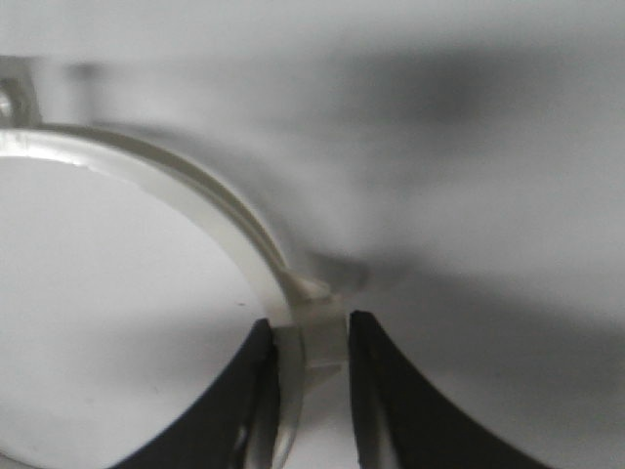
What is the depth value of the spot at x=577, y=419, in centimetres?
14.7 cm

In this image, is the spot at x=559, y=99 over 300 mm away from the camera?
nope

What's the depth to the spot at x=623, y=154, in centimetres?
13.1 cm

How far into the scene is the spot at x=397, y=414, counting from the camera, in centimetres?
7.2 cm

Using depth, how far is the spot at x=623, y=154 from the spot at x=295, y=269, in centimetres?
9.5 cm

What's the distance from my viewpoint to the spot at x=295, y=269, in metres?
0.141 m

